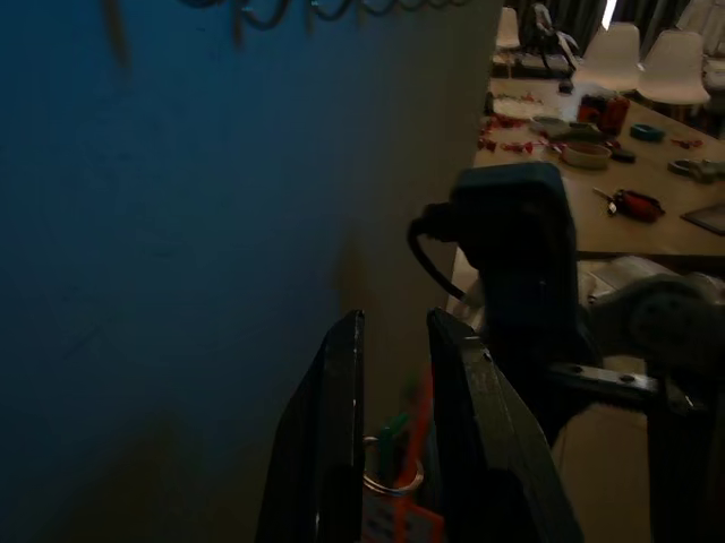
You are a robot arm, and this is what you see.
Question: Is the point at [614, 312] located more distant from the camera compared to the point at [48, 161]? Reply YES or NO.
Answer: YES

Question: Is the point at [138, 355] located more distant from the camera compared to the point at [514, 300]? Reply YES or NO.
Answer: NO

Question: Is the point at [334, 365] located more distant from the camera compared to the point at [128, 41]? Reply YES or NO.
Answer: NO

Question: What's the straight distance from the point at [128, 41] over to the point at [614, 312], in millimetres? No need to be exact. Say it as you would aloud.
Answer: Two hundred eighty millimetres

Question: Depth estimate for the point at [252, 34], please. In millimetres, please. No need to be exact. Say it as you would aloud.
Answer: One hundred fifty-seven millimetres

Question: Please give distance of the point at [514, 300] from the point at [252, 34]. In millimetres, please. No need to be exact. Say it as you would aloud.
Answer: One hundred fifty-six millimetres

